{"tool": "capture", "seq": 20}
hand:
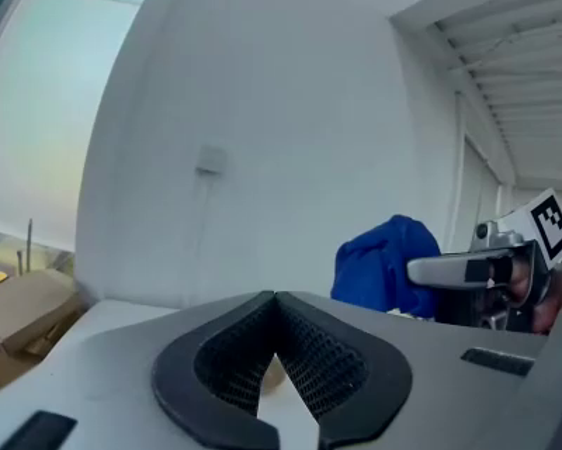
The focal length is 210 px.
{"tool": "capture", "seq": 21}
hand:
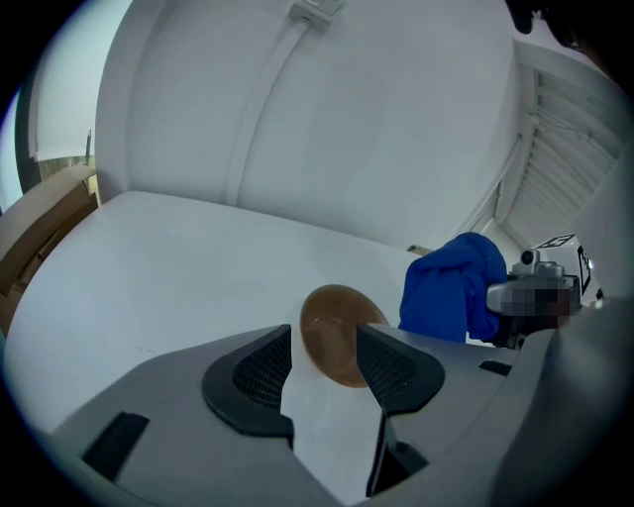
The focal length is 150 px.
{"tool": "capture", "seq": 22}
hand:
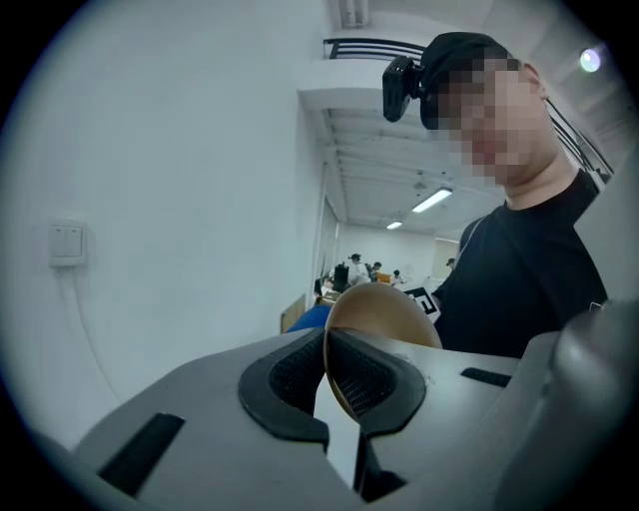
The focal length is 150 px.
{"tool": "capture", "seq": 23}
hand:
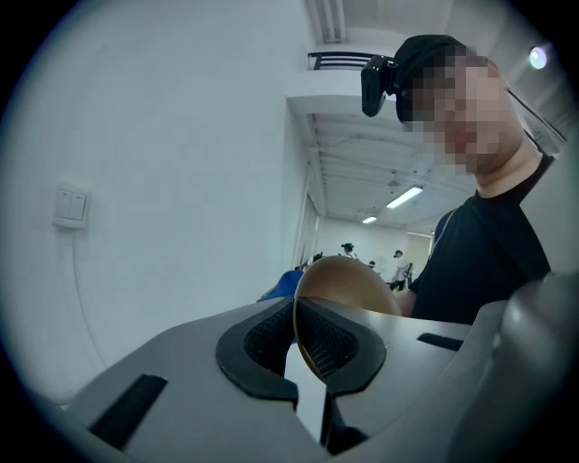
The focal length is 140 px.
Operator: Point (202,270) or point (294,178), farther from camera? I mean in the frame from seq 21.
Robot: point (294,178)
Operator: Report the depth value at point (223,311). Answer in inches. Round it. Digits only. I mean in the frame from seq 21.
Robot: 6
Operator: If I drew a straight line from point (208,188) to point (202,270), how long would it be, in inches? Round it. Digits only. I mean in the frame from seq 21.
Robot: 9
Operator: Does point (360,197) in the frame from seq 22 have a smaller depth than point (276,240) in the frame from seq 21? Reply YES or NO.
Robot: NO
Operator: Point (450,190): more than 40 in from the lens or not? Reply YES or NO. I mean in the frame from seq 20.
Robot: YES
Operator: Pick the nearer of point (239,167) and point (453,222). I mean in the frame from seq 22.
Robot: point (239,167)
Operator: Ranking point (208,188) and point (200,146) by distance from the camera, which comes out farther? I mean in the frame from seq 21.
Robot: point (208,188)
